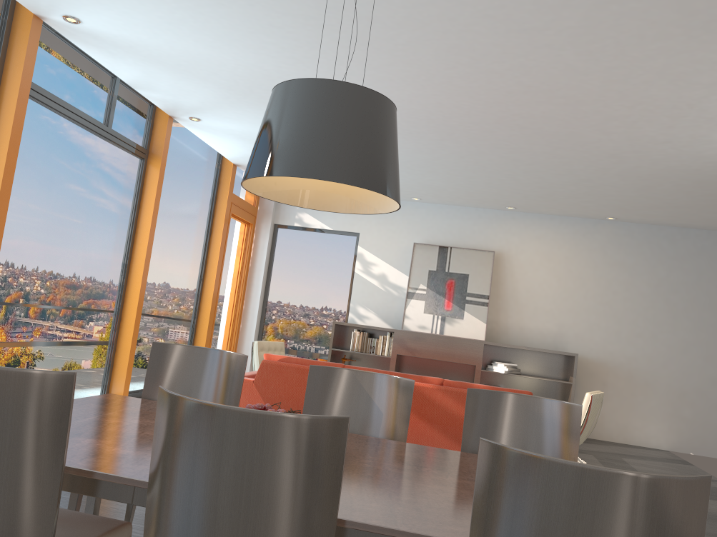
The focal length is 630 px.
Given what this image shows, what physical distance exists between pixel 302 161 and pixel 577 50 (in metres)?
2.94

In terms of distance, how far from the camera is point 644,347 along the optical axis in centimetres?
902

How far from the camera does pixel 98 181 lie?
6.09m

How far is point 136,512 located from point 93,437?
170 cm

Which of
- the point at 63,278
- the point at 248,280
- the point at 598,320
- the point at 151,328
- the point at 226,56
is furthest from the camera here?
the point at 248,280

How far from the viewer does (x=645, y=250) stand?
30.0 feet

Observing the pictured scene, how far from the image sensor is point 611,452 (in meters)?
7.96

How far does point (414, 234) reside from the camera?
973 cm

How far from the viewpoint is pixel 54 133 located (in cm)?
539

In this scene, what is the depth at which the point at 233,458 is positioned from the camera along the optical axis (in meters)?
1.36

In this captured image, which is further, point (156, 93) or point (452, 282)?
point (452, 282)

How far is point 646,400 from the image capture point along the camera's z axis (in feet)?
29.3

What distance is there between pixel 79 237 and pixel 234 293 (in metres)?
3.92

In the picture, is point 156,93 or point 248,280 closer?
point 156,93

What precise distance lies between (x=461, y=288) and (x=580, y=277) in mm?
1733

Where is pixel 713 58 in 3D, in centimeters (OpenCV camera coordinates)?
(226, -134, 404)

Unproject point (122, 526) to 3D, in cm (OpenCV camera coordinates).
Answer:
(-72, 78, 193)

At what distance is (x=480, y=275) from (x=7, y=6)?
6699 millimetres

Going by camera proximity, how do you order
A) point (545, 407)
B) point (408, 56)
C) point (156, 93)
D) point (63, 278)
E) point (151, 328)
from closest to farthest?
point (545, 407) < point (408, 56) < point (63, 278) < point (156, 93) < point (151, 328)

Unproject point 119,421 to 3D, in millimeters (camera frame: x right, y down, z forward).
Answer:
(-867, 557, 2301)

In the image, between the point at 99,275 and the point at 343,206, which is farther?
the point at 99,275

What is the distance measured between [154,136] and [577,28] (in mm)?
4652

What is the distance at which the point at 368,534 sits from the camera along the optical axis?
5.01 ft
